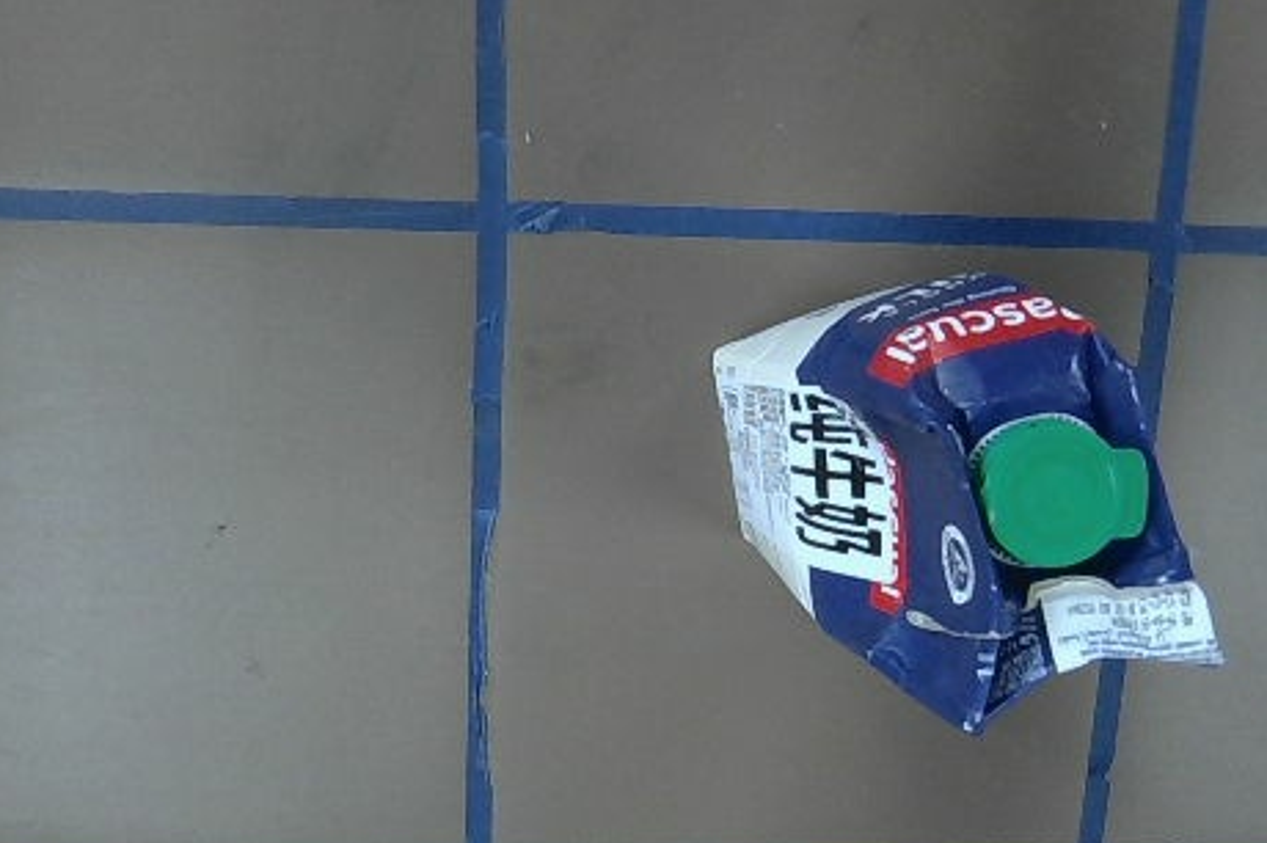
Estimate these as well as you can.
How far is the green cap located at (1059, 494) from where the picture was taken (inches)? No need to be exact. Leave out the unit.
10
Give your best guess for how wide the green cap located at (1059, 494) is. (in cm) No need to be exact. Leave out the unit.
3
